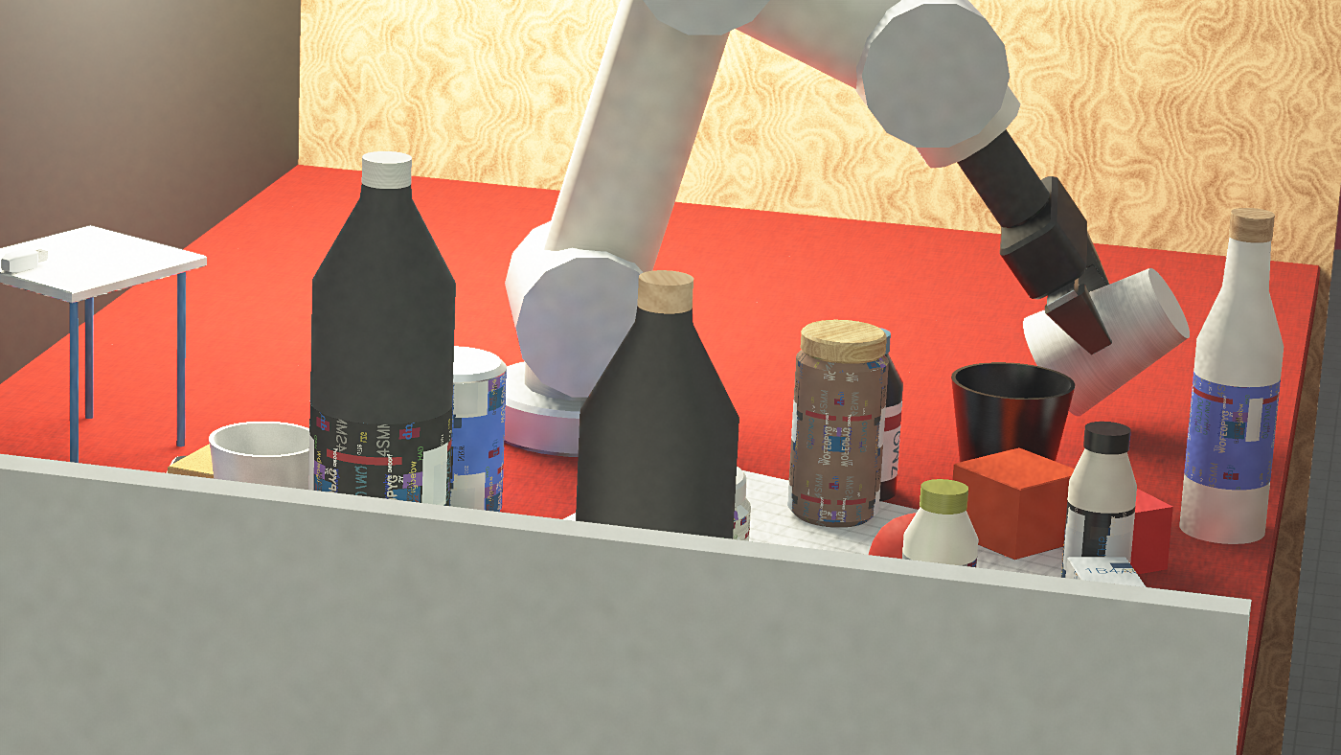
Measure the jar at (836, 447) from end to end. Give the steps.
Actual span ≈ 14.3 cm
Edges: (831, 526), (845, 320)
Span in pixels = √((845 - 831)² + (526 - 320)²) = 206 px
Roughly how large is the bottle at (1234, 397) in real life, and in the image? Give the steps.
Actual span ≈ 23.6 cm
Edges: (1221, 542), (1253, 208)
Span in pixels = √((1253 - 1221)² + (542 - 208)²) = 336 px
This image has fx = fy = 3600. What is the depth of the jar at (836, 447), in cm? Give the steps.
Depth = focal length × actual span / span in pixels = 3600 × 14.3 / 206 = 249.9 cm
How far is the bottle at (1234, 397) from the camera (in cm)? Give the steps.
Depth = focal length × actual span / span in pixels = 3600 × 23.6 / 336 = 252.9 cm
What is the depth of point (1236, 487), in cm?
250.4
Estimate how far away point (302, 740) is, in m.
1.716
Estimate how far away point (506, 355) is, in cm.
286.4
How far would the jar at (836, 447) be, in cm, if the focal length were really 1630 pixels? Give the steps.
Depth = focal length × actual span / span in pixels = 1630 × 14.3 / 206 = 113.2 cm
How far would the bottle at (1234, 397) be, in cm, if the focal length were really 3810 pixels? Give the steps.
Depth = focal length × actual span / span in pixels = 3810 × 23.6 / 336 = 267.6 cm
